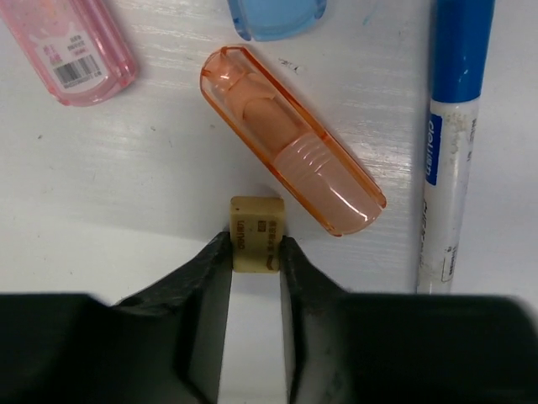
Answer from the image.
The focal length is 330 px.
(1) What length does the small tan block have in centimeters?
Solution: 3.3
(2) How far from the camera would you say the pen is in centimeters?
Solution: 9.4
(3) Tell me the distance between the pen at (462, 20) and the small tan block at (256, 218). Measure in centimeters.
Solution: 9.1
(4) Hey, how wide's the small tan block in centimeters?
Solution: 2.1
